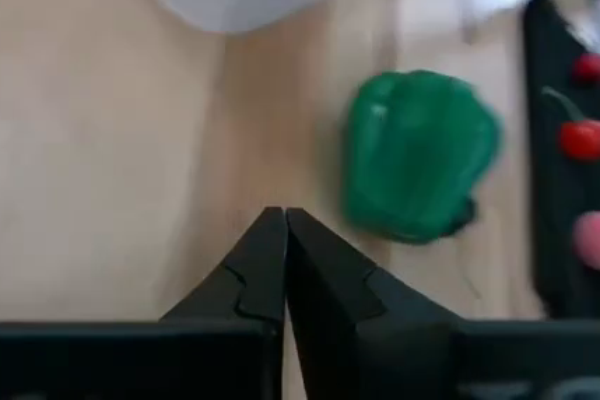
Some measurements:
1. To grasp the green toy pepper at 423,129, what opening width is needed? Answer in cm. Just the number.
4.4
2. Please report the distance between the lens and the green toy pepper at 423,129. Answer in cm. Just the number.
13.8
